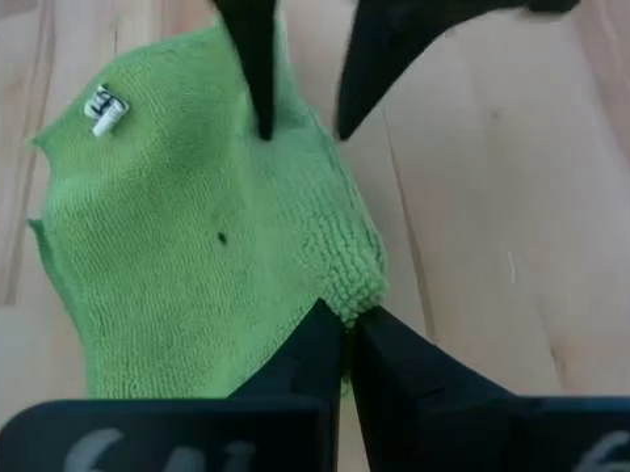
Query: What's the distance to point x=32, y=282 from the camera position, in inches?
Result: approx. 8.3 in
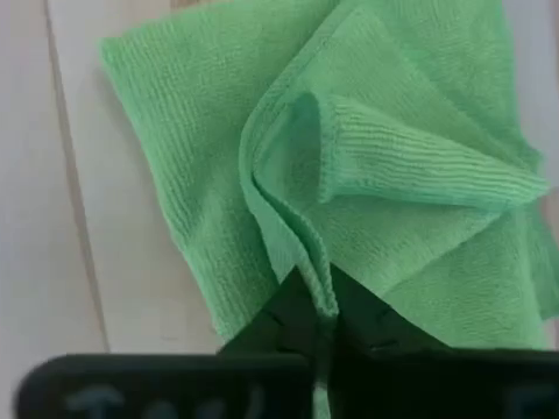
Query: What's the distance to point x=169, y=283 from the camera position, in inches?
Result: approx. 5.8 in
